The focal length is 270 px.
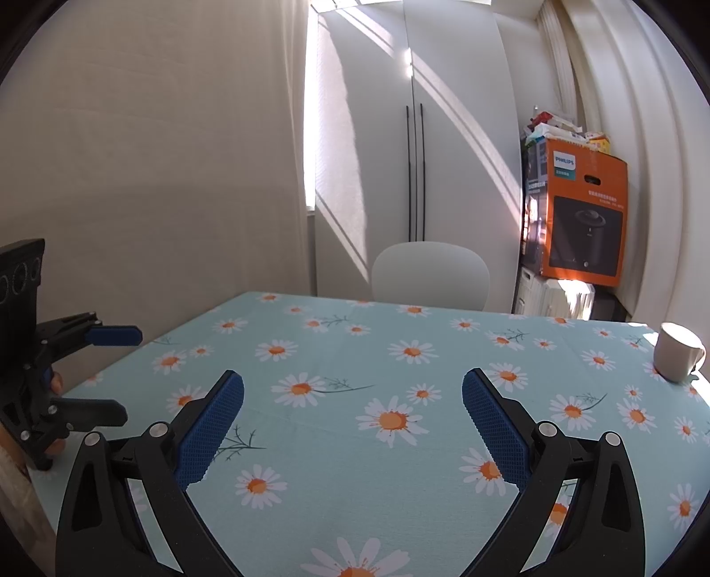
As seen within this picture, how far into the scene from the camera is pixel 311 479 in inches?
6.79

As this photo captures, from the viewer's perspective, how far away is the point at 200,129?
42.3cm

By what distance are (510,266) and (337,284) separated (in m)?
0.864

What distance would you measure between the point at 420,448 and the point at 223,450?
169 mm

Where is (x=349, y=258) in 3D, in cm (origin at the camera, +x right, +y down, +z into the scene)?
(0.3, -18.5, 133.2)

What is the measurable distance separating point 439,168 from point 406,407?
110.6 cm

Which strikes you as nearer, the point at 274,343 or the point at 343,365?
the point at 343,365

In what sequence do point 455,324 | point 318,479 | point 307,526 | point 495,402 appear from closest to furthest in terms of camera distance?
1. point 495,402
2. point 307,526
3. point 318,479
4. point 455,324

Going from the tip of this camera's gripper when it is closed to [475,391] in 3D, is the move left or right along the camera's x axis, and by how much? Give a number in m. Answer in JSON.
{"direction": "right", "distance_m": 0.048}

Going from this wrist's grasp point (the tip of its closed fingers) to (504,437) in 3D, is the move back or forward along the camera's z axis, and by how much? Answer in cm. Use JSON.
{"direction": "back", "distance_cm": 6.2}

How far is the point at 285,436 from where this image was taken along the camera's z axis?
216 millimetres

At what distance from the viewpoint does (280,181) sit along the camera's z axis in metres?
0.742

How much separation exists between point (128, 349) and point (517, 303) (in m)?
1.417

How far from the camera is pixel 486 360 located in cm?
32.2

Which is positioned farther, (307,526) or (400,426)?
(400,426)

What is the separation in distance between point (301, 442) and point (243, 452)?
0.053 metres

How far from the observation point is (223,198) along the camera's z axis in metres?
0.521

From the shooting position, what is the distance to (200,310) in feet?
1.619

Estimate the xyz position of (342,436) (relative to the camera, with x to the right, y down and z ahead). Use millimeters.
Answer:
(-5, 123, 218)

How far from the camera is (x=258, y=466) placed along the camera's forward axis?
7.11 inches

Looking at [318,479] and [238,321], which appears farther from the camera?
[238,321]

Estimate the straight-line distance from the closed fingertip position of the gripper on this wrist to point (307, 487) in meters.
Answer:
0.115

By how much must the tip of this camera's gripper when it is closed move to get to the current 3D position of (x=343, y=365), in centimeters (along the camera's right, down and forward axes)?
(-0.7, 4.9, 20.2)

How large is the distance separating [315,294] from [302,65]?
1.203m

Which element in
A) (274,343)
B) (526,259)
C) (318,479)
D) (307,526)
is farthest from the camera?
(526,259)

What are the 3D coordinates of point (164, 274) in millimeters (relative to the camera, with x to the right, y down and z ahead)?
(-319, -38, 397)

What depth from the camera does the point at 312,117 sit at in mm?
1155
